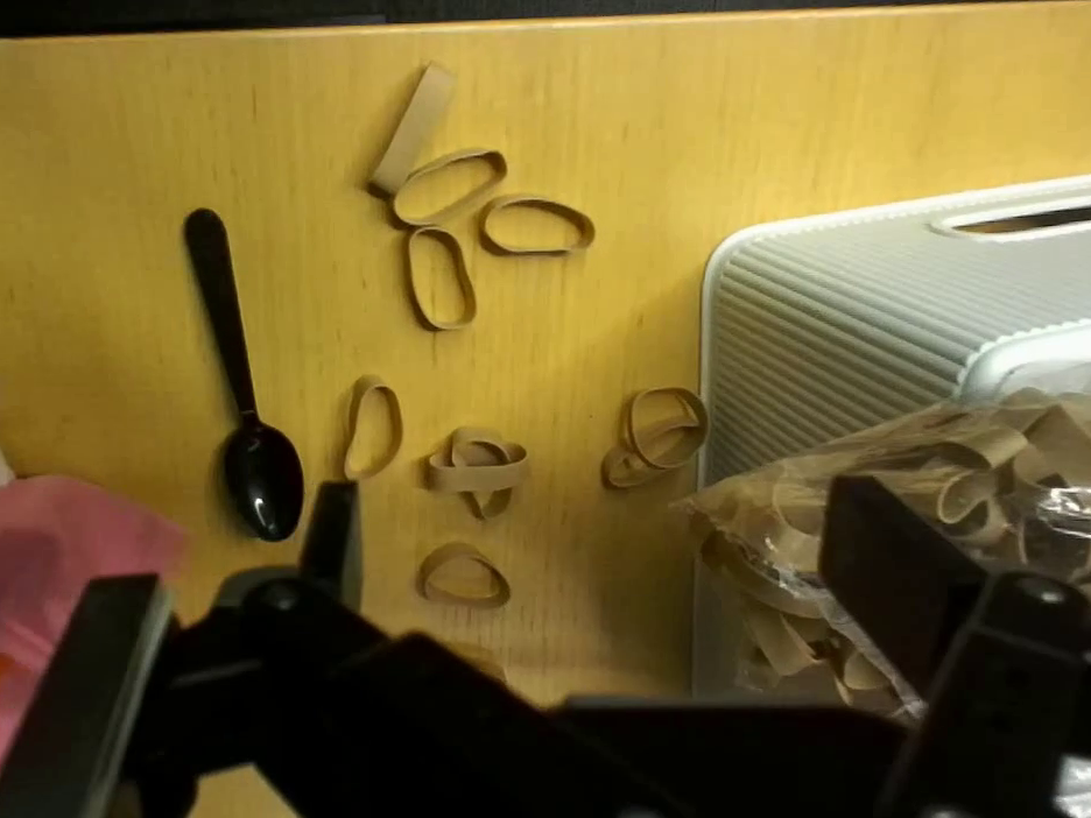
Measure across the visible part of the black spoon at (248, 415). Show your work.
True size ≈ 15.5 cm
Edges: (197, 209), (280, 540)
Apparent size = √((280 - 197)² + (540 - 209)²) = 341 px
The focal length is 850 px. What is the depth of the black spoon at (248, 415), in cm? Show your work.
Depth = focal length · true size / apparent size = 850 · 15.5 / 341 = 38.6 cm
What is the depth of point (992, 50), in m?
0.41
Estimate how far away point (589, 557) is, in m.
0.47
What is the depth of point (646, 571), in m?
0.48
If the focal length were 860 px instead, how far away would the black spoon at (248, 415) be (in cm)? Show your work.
Depth = focal length · true size / apparent size = 860 · 15.5 / 341 = 39.1 cm
